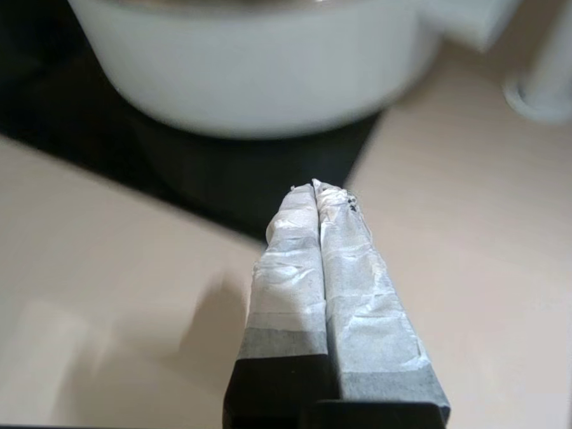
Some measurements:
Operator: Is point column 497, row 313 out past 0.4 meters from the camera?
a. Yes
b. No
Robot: b. No
